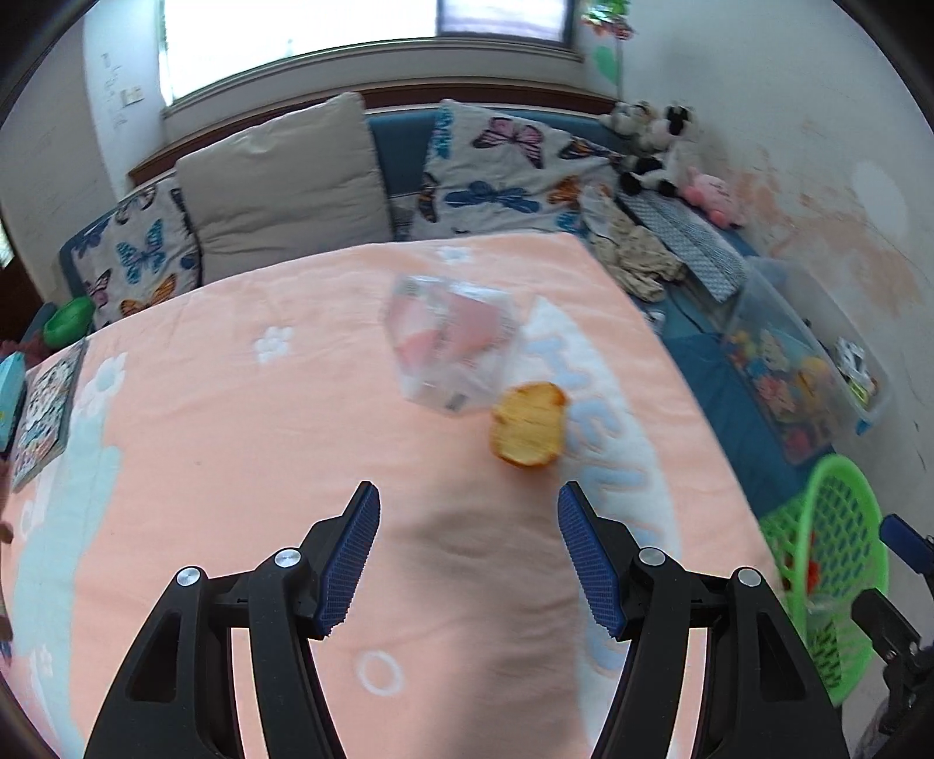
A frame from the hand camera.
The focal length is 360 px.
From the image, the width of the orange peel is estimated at 1.9 inches.
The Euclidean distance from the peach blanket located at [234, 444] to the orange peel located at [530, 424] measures 8.6 inches.
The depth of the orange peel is 9.1 inches.
